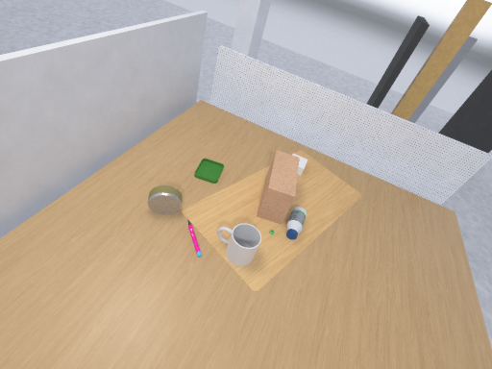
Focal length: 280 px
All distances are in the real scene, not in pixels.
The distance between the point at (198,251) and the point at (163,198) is 15.8 cm.
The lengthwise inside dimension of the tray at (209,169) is 8.7 cm.
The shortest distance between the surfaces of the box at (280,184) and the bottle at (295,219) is 1.4 cm.
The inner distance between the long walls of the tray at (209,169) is 7.2 cm.
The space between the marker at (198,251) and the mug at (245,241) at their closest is 5.2 cm.
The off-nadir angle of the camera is 48 degrees.
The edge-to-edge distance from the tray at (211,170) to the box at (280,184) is 14.5 cm.
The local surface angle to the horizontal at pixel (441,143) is 89 degrees.
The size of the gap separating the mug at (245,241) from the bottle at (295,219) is 10.6 cm.
